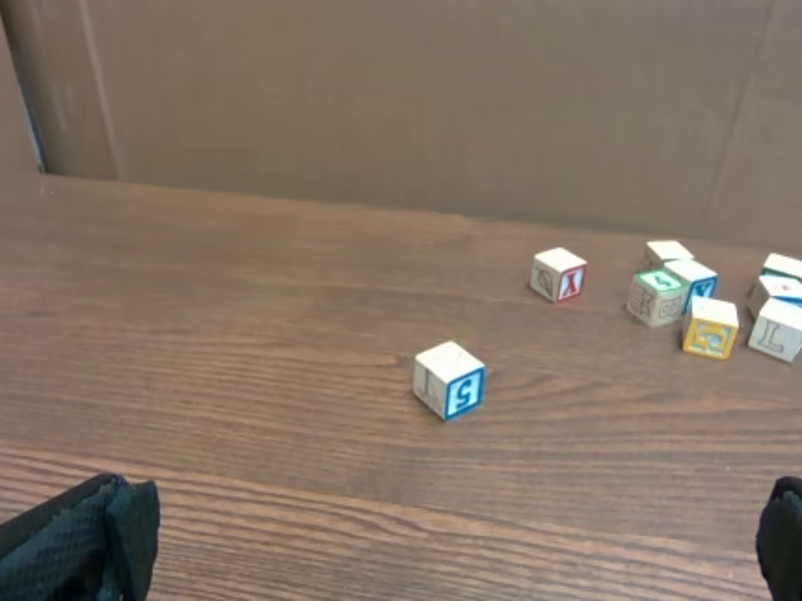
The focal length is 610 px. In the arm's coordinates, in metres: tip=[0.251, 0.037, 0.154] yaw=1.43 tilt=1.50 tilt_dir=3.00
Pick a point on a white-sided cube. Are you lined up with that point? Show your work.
White-sided cube: at (447, 371)
Where the gripper would land, going straight down: below the picture
Offset right in the picture ~ 0.015 m
Offset up in the picture ~ 0.214 m
Picture right, in the arm's axes = (cos(yaw), sin(yaw)) = (cos(1.43), sin(1.43)) = (0.140, 0.990)
Picture up, in the arm's axes = (-sin(yaw), cos(yaw)) = (-0.990, 0.140)
Move = offset right * picture right + offset up * picture up = 0.015 * (0.140, 0.990) + 0.214 * (-0.990, 0.140) = (-0.210, 0.045) m
New position = tip + move = (0.251, 0.037) + (-0.210, 0.045) = (0.041, 0.082) m
Length of the move = sqrt((-0.210)**2 + 0.045**2) = 0.215 m
Lined up (within 0.02 m)? 0.215 >= 0.02, so no
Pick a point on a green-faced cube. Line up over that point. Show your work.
Green-faced cube: at (659, 293)
Where the gripper would land, going straight down: below the picture
Offset right in the picture ~ 0.171 m
Offset up in the picture ~ 0.320 m
Picture right, in the arm's axes = (cos(yaw), sin(yaw)) = (cos(1.43), sin(1.43)) = (0.140, 0.990)
Picture up, in the arm's axes = (-sin(yaw), cos(yaw)) = (-0.990, 0.140)
Move = offset right * picture right + offset up * picture up = 0.171 * (0.140, 0.990) + 0.320 * (-0.990, 0.140) = (-0.293, 0.214) m
New position = tip + move = (0.251, 0.037) + (-0.293, 0.214) = (-0.042, 0.251) m
Length of the move = sqrt((-0.293)**2 + 0.214**2) = 0.363 m
Lined up before moving (within 0.02 m)? 0.363 >= 0.02, so no
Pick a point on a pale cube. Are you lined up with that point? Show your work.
Pale cube: at (559, 268)
Where the gripper would land, going straight down: below the picture
Offset right in the picture ~ 0.102 m
Offset up in the picture ~ 0.350 m
Picture right, in the arm's axes = (cos(yaw), sin(yaw)) = (cos(1.43), sin(1.43)) = (0.140, 0.990)
Picture up, in the arm's axes = (-sin(yaw), cos(yaw)) = (-0.990, 0.140)
Move = offset right * picture right + offset up * picture up = 0.102 * (0.140, 0.990) + 0.350 * (-0.990, 0.140) = (-0.332, 0.150) m
New position = tip + move = (0.251, 0.037) + (-0.332, 0.150) = (-0.081, 0.187) m
Length of the move = sqrt((-0.332)**2 + 0.150**2) = 0.364 m
Lined up (within 0.02 m)? 0.364 >= 0.02, so no
